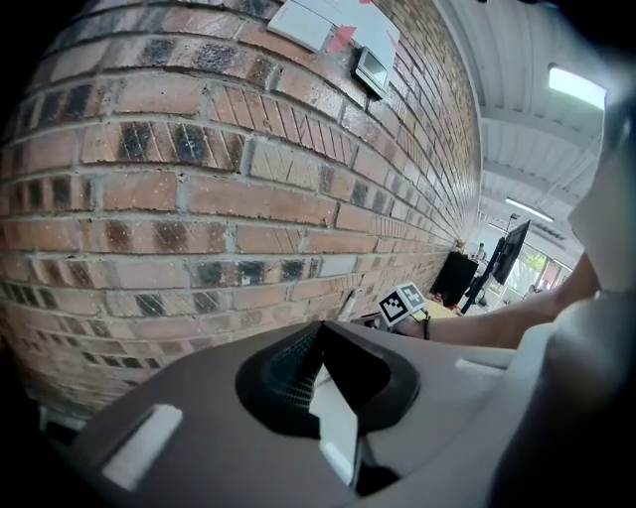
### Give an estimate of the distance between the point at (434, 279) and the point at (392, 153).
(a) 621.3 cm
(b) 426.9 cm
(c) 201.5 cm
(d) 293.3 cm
(c)

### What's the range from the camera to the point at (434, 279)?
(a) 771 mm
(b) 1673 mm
(b)

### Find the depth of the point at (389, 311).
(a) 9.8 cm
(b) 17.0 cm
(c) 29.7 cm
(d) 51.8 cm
(c)

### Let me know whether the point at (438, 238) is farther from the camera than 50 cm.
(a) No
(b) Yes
(b)

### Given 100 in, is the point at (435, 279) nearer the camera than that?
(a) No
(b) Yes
(b)

